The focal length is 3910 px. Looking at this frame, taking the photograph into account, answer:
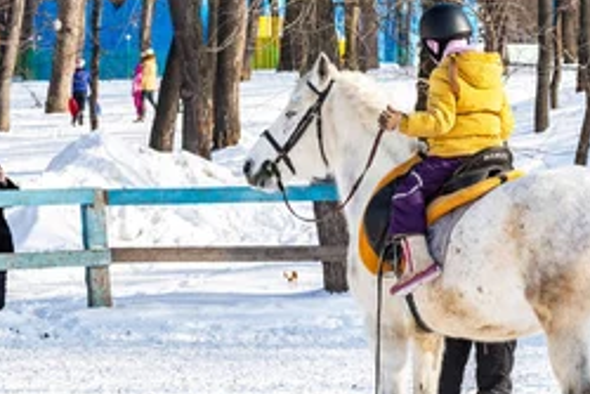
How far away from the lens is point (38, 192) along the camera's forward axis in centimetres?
3858

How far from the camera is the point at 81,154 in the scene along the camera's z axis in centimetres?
5781

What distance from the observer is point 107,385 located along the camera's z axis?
1126 inches

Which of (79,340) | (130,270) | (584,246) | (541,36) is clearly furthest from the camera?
(541,36)

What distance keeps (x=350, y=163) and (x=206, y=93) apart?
150ft

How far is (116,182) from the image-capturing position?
5522 cm

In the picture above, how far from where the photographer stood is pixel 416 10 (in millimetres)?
47082

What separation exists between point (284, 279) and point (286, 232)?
11642 mm

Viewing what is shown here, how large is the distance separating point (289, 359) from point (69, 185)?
22400 mm

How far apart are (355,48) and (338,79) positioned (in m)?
18.5

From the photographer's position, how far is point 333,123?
1899 centimetres

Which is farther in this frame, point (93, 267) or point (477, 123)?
point (93, 267)

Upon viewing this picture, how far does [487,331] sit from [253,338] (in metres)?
17.5

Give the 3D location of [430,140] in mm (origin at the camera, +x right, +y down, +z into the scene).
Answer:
(610, -255, 17600)

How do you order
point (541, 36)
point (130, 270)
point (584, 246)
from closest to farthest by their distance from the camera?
point (584, 246) → point (130, 270) → point (541, 36)

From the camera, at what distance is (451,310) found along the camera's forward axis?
680 inches

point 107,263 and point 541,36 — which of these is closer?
point 107,263

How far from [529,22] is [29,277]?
9799 mm

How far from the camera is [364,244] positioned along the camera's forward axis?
59.6 feet

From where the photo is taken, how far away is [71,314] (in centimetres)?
3713

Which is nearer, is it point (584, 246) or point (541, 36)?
point (584, 246)

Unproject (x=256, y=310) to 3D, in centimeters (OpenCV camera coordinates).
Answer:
(-37, 109, 3763)

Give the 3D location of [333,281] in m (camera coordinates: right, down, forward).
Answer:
(0.39, 0.85, 39.04)
